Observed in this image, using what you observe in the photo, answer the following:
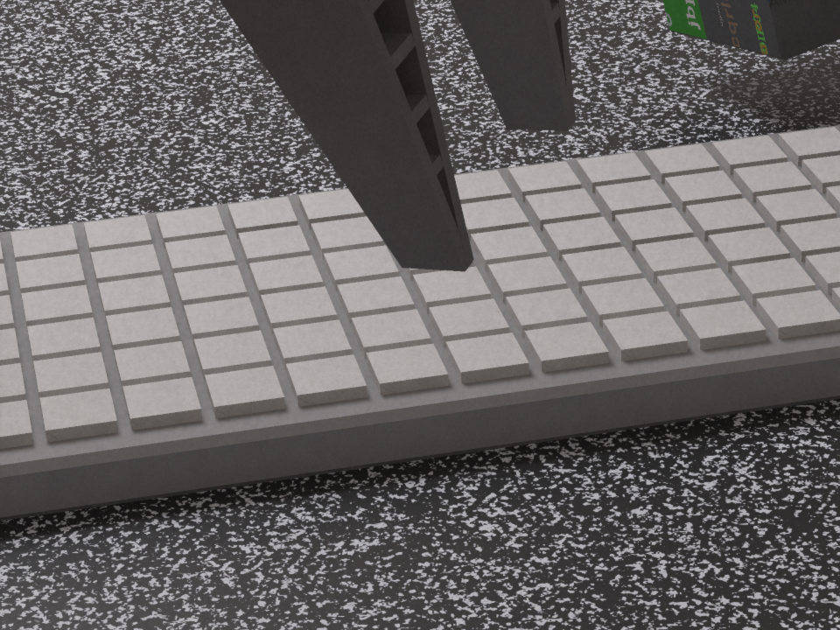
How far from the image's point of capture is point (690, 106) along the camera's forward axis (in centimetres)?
78.8

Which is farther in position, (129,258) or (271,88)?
(271,88)

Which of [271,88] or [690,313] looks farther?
[271,88]

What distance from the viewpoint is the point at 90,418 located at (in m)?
0.594

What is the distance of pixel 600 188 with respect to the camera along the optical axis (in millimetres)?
695

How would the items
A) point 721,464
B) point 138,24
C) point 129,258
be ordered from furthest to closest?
point 138,24
point 129,258
point 721,464

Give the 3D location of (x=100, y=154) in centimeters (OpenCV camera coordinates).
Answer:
(-9.4, -4.7, 77.6)

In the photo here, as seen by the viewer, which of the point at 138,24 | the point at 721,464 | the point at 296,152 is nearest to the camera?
the point at 721,464

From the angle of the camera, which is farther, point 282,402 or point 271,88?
point 271,88

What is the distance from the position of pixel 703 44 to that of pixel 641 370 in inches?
9.79

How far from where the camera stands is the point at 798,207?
2.225 ft

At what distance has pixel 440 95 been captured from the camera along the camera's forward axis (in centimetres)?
80.5

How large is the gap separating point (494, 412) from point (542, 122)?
108 mm

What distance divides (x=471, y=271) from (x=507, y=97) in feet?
0.478

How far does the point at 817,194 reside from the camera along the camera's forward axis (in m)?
0.685

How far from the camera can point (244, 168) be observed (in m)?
0.762

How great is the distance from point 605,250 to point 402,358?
7.4 centimetres

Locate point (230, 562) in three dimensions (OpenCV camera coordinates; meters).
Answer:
(-0.041, 0.053, 0.569)

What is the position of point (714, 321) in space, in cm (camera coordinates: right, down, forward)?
(6.9, 0.2, 62.3)

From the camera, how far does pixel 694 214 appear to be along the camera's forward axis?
0.677 meters

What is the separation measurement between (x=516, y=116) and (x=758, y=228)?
169 millimetres

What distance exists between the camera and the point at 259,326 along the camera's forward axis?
63.8cm

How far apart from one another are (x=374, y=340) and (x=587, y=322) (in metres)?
0.050
